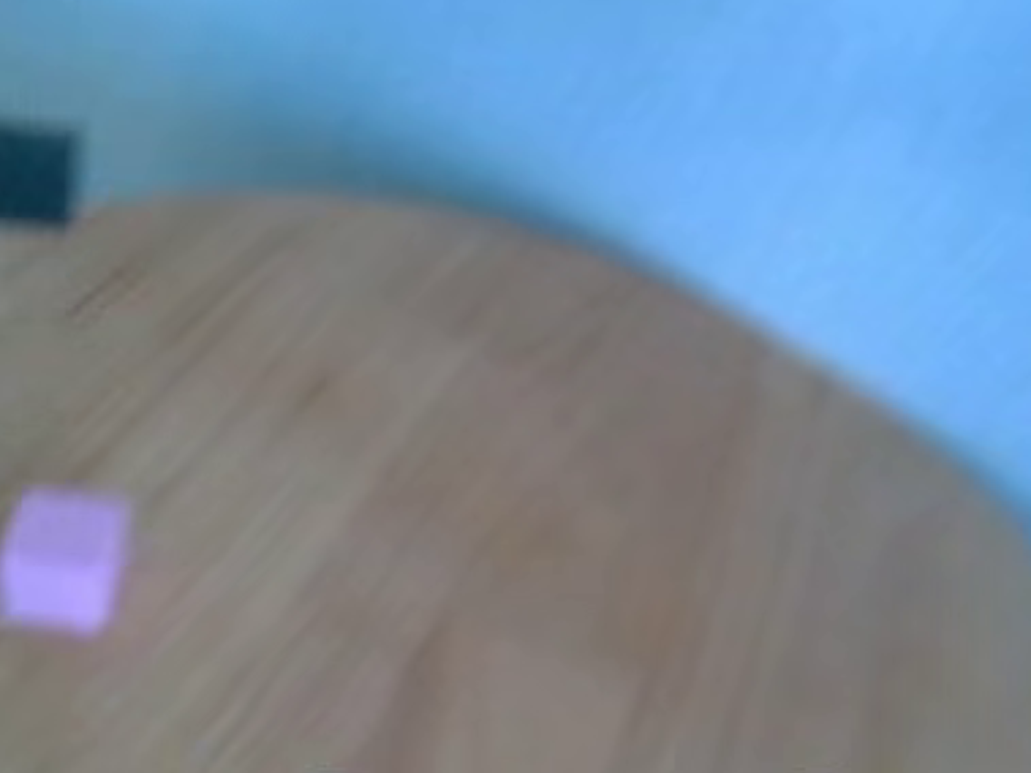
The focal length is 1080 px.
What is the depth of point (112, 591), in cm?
34.7
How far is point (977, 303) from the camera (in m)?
0.474
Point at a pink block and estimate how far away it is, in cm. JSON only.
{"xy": [61, 548], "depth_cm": 32.3}
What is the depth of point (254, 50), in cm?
62.7
